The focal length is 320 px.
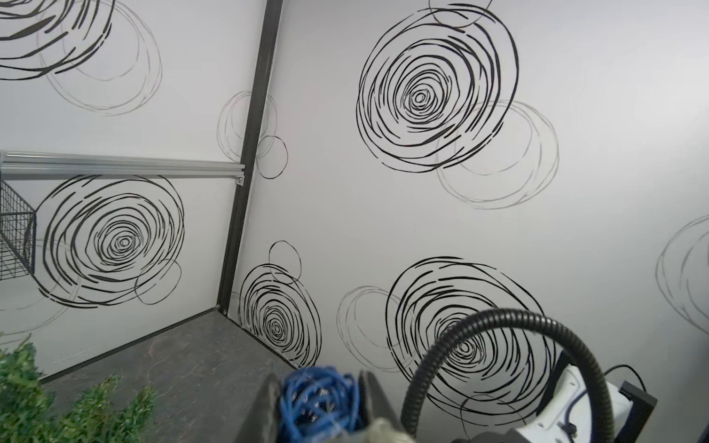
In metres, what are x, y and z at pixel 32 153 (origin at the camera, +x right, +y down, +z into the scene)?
(-0.540, -0.107, 0.464)

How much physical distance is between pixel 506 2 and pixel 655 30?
216mm

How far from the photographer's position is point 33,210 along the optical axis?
492mm

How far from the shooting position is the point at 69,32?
46.2 centimetres

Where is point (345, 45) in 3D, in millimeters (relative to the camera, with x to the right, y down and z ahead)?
(-26, -394, 738)

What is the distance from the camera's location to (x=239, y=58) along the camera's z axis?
768 mm

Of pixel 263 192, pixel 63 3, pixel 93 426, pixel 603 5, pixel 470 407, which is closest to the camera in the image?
pixel 93 426

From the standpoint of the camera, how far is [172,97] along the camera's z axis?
65.1 centimetres

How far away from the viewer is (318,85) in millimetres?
782

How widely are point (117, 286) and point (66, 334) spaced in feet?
0.405

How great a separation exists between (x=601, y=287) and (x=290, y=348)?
0.714 m

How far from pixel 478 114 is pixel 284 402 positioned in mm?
650

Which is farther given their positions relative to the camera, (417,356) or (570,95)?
(417,356)

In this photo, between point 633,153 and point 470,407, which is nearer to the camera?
point 633,153

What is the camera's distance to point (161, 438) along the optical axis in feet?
1.830

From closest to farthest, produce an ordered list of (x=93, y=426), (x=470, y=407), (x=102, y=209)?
(x=93, y=426) → (x=102, y=209) → (x=470, y=407)

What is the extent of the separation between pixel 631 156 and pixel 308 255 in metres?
0.659

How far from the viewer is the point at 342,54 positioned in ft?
2.433

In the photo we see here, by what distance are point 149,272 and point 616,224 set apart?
963mm

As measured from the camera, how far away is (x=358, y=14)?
0.714m

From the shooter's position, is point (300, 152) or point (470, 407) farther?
point (300, 152)

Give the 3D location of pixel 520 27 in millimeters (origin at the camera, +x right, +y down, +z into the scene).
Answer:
(292, -327, 587)

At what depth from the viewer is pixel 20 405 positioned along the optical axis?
0.147m
